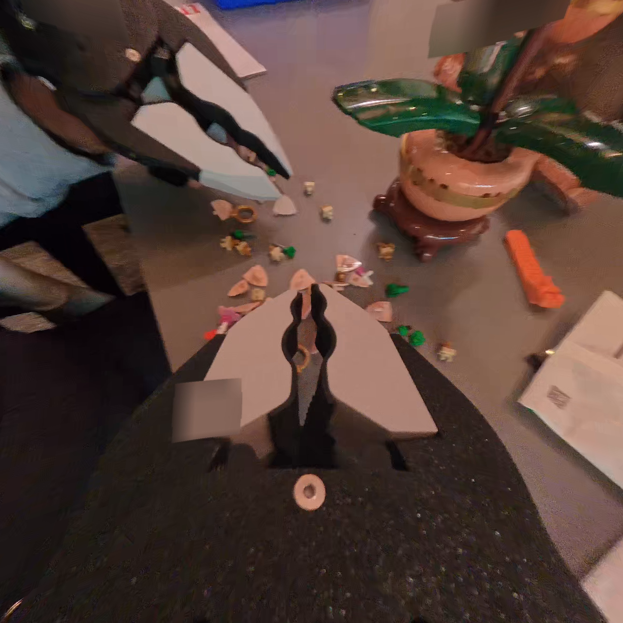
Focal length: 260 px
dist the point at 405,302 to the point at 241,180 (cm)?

14.5 centimeters

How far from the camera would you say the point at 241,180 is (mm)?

175 millimeters

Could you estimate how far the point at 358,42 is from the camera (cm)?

35.9 centimeters

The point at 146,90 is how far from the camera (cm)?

16.4 centimeters

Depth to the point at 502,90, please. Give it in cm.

13.5 centimeters

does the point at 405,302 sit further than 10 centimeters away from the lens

yep

